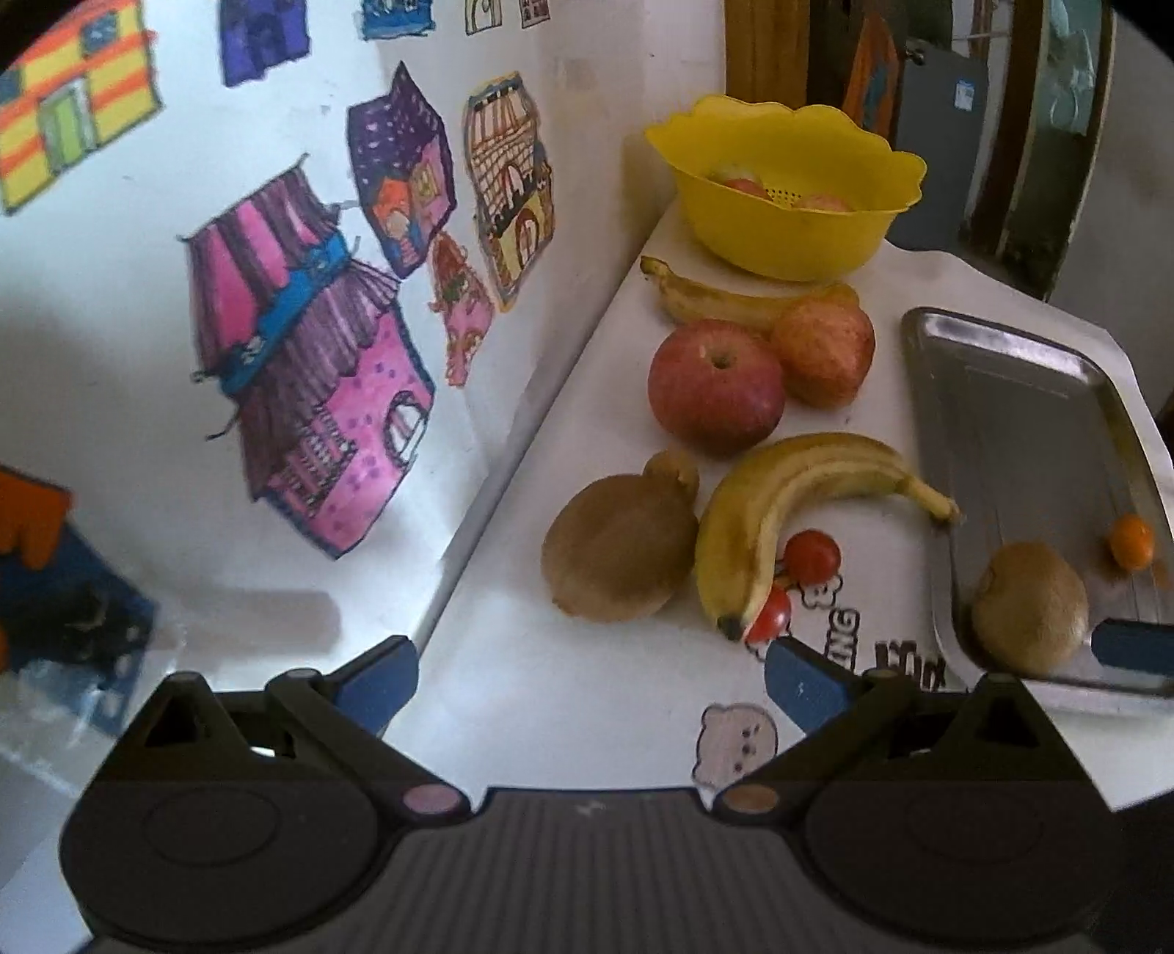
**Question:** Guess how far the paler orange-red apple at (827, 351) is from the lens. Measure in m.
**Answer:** 0.258 meters or so.

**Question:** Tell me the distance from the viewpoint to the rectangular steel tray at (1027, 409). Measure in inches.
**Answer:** Approximately 11.4 inches.

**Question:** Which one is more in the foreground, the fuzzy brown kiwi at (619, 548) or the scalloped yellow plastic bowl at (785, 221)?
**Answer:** The closer one is the fuzzy brown kiwi.

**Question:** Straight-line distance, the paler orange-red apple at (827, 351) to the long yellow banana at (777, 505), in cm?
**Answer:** They're about 10.2 centimeters apart.

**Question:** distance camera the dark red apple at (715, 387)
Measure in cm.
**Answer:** About 24.8 centimeters from the camera.

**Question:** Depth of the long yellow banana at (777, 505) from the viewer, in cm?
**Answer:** Roughly 21.7 centimeters from the viewpoint.

